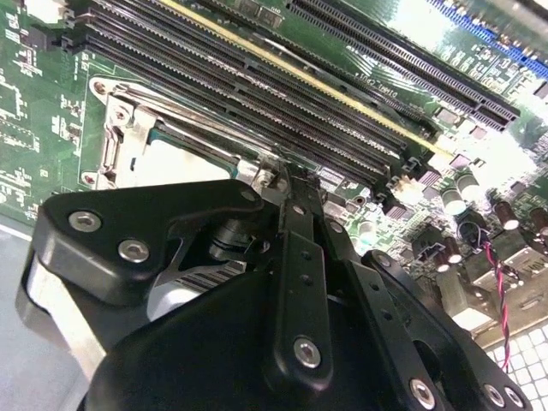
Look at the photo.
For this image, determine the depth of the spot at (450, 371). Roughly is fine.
Looks like 9 centimetres.
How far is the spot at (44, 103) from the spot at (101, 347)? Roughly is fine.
Approximately 14 centimetres.
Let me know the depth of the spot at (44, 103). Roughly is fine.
About 15 centimetres from the camera.
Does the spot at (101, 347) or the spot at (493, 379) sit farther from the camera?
The spot at (493, 379) is the more distant one.
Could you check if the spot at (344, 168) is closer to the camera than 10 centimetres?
nope
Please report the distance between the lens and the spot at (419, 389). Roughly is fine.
It's about 6 centimetres away.
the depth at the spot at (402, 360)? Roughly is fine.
That's 7 centimetres.
